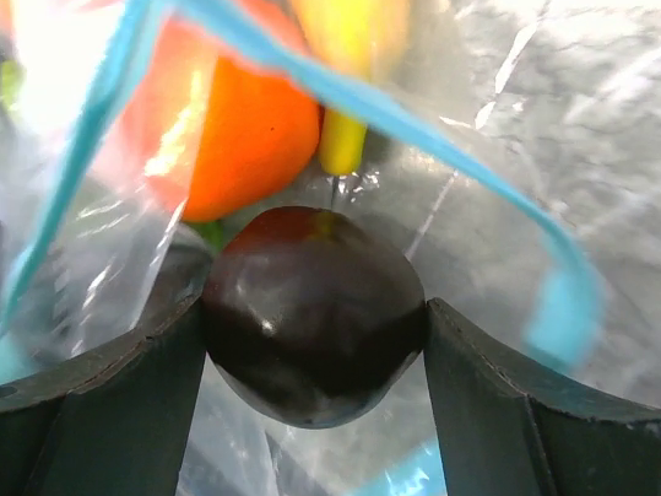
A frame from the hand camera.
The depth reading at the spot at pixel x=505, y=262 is 0.154 m.
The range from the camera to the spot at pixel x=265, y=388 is 0.128 m.
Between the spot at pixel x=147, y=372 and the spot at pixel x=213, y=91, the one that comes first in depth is the spot at pixel x=147, y=372.
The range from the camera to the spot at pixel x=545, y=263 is 0.147 m.
